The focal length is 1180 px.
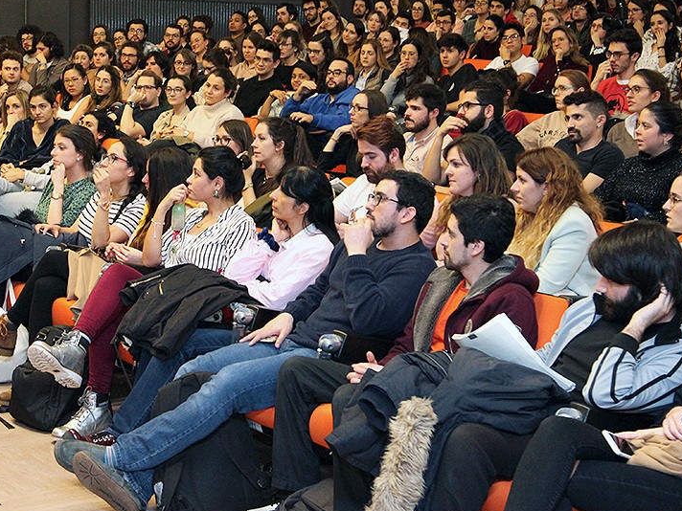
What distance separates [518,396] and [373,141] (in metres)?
1.89

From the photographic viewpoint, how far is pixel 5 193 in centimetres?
557

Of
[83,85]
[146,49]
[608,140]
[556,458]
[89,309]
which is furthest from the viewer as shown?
[146,49]

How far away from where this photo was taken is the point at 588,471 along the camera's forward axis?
255 centimetres

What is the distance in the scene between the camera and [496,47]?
8.65m

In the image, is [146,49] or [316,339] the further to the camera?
[146,49]

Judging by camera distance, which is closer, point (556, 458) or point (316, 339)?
point (556, 458)

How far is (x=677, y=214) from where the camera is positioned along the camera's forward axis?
3.29m

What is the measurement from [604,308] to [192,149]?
3.27 metres

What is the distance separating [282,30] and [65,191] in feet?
13.9

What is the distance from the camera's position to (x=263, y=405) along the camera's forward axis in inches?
128

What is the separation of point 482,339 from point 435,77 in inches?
202

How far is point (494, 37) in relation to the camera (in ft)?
28.1

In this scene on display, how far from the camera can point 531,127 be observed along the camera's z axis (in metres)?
5.83

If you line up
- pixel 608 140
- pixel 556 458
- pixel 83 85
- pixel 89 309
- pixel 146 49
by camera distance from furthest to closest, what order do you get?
1. pixel 146 49
2. pixel 83 85
3. pixel 608 140
4. pixel 89 309
5. pixel 556 458

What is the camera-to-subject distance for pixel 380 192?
11.1 ft

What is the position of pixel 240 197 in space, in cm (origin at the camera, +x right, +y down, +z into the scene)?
(-35, -20, 415)

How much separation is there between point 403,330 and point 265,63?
14.7ft

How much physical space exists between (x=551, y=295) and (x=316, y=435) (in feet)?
2.41

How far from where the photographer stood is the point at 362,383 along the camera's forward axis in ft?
9.46

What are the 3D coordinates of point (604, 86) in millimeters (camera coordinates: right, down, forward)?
(1466, -942, 6634)

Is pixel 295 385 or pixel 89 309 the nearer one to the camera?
pixel 295 385

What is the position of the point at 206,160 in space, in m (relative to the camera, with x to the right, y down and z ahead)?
(-0.46, -0.33, 4.01)
